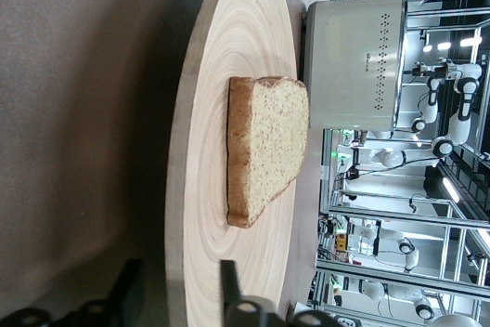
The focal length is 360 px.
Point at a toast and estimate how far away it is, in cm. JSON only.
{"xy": [266, 149], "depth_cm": 29.0}
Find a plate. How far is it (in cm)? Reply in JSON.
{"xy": [200, 210], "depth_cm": 22.6}
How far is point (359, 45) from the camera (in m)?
0.647
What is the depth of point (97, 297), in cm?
16.3
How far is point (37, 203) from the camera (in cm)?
12.8
